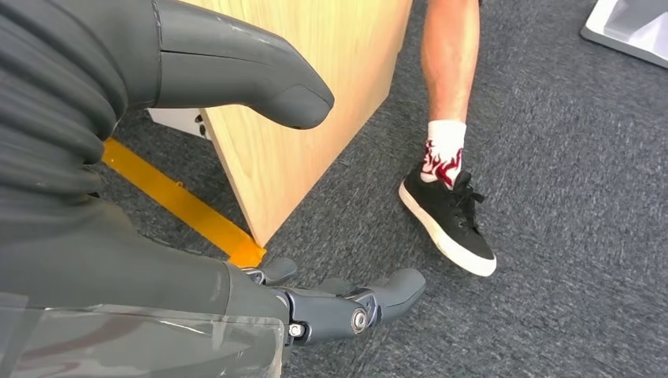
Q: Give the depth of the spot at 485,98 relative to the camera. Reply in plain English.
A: The depth is 1.017 meters.
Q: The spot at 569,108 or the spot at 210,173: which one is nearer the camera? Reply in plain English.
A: Looks like the spot at 210,173.
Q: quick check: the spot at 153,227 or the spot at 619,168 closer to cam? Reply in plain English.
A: The spot at 153,227 sits closer.
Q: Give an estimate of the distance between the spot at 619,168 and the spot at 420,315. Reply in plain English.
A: That's roughly 0.708 meters.
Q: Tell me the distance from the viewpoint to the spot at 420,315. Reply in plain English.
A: It's about 0.696 meters away.
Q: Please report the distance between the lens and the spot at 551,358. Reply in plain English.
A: Around 0.665 meters.
